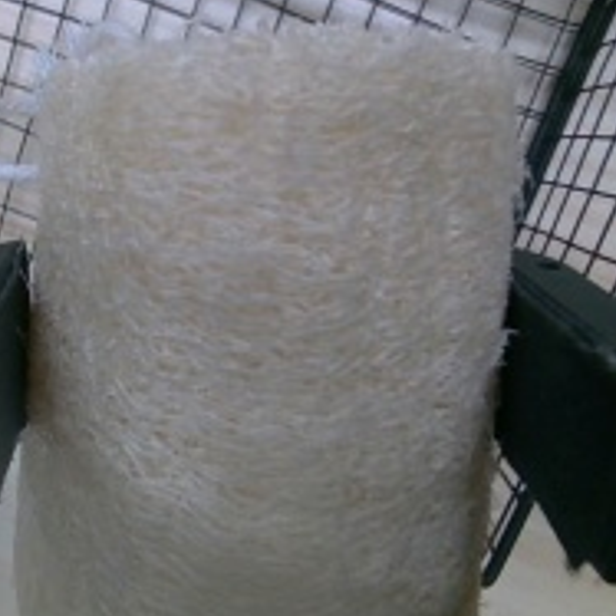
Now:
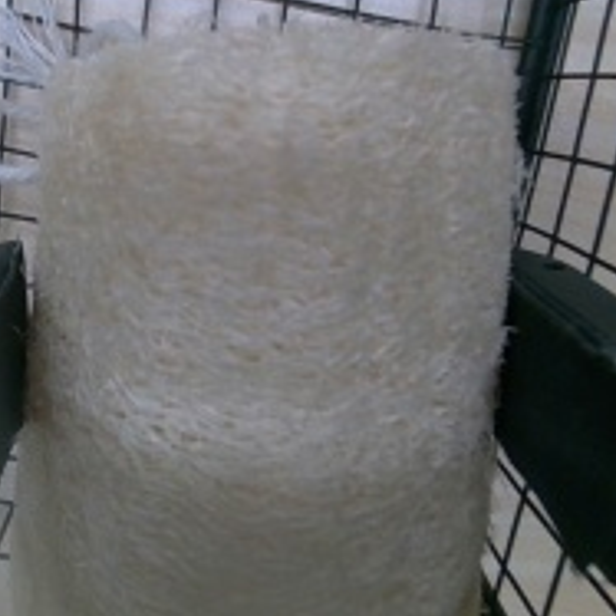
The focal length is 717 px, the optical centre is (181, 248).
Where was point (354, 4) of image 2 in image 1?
hidden
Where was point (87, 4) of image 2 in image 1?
hidden
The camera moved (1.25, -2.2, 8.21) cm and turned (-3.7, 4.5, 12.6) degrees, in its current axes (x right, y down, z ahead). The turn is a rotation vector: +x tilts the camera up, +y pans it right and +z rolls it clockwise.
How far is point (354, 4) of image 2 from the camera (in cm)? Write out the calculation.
Match in image 1: hidden, so can't triangulate
Depth by eye ≈ 12.8 cm
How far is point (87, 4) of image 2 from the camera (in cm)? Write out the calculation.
Match in image 1: hidden, so can't triangulate
Depth by eye ≈ 13.0 cm
